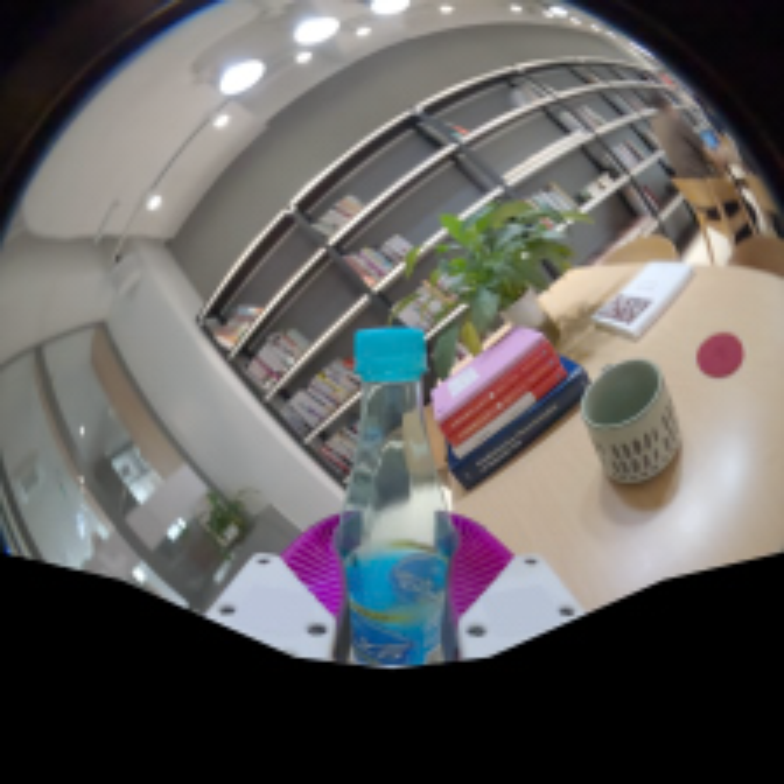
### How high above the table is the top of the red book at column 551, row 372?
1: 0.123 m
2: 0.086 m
2

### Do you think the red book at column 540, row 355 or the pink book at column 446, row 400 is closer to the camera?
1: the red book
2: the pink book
1

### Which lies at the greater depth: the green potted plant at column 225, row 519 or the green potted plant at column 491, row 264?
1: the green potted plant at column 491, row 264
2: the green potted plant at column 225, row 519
2

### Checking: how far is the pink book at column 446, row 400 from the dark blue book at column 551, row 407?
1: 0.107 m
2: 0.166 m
2

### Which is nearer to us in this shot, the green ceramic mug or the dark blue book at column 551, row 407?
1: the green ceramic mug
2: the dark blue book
1

